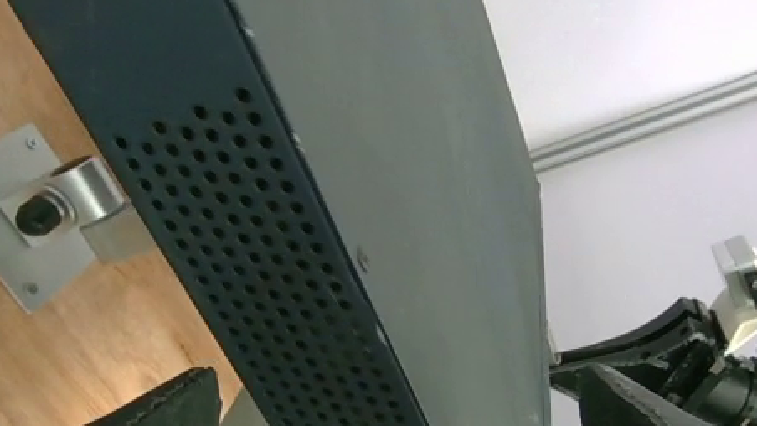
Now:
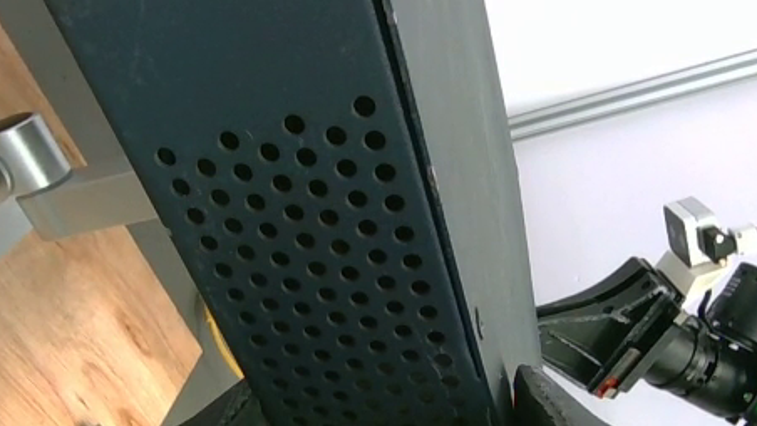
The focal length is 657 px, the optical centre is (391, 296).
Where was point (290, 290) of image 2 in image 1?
[221, 241]
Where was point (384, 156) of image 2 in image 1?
[262, 130]
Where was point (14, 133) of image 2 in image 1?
[75, 173]
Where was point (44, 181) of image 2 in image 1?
[101, 213]
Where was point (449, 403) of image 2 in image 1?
[347, 324]
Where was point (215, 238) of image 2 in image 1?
[161, 201]
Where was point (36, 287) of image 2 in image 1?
[99, 308]
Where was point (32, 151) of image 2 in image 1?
[91, 188]
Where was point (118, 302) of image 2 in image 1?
[173, 323]
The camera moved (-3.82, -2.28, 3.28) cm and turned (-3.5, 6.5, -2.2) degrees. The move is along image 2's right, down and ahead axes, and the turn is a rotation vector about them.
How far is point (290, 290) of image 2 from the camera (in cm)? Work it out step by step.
Match in image 1: (221, 241)
Lens distortion: small
With the camera's turn undone = (221, 241) rotated by (3.5, -6.5, 2.2) degrees = (140, 189)
Shift in x = 140 - 290 = -150 px
Pixels from centre = 140 - 391 = -251 px
Depth = (focal length · move right - pixels from centre · move ahead) / shift = (657 · (-3.82) - (-251) · 3.28) / (-150) = (-2509.74 - (-823.28)) / (-150) = -1686.46 / (-150) = 11.2 cm
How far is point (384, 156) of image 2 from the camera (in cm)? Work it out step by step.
Match in image 1: (262, 130)
Lens distortion: small
With the camera's turn undone = (262, 130) rotated by (3.5, -6.5, 2.2) degrees = (187, 74)
Shift in x = 187 - 384 = -197 px
Pixels from centre = 187 - 391 = -204 px
Depth = (focal length · move right - pixels from centre · move ahead) / shift = (657 · (-3.82) - (-204) · 3.28) / (-197) = (-2509.74 - (-669.12)) / (-197) = -1840.62 / (-197) = 9.3 cm
